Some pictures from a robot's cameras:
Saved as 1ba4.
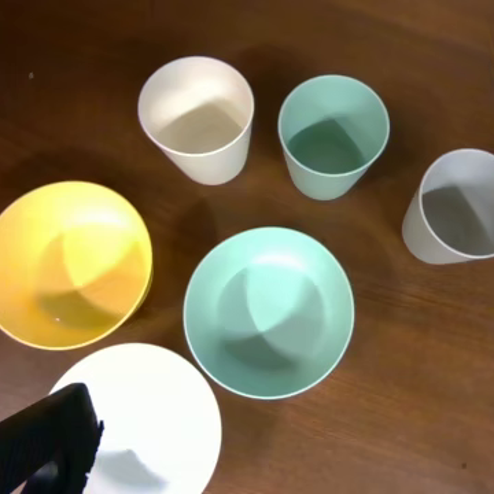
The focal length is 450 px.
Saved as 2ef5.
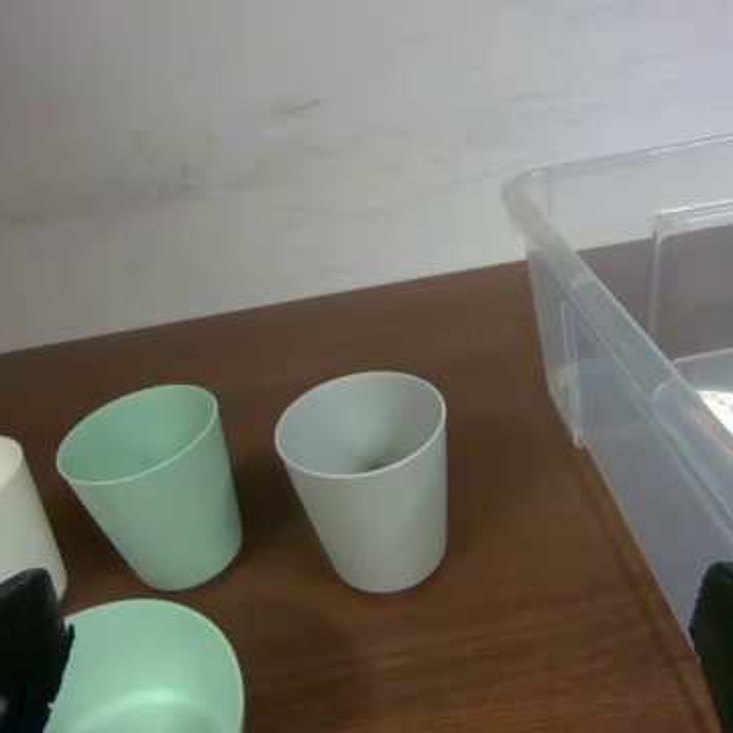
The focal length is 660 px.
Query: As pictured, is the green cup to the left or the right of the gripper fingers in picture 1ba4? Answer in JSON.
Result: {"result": "right"}
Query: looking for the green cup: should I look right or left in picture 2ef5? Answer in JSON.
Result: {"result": "left"}
